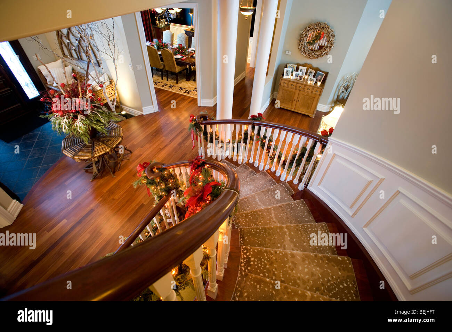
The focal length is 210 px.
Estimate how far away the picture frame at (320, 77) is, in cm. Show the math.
Edge pixels: (323, 72), (317, 86)
Physical size: about 39.8 cm
Size in pixels = sqrt((323 - 317)^2 + (86 - 72)^2) = 15 px
Distance = focal length * physical size / size in pixels = 210 * 39.8 / 15 = 557.2 cm
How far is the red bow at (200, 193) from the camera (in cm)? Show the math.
Edge pixels: (185, 205), (220, 182)
Physical size: about 27.5 cm
Size in pixels = sqrt((220 - 185)^2 + (205 - 182)^2) = 42 px
Distance = focal length * physical size / size in pixels = 210 * 27.5 / 42 = 137.5 cm
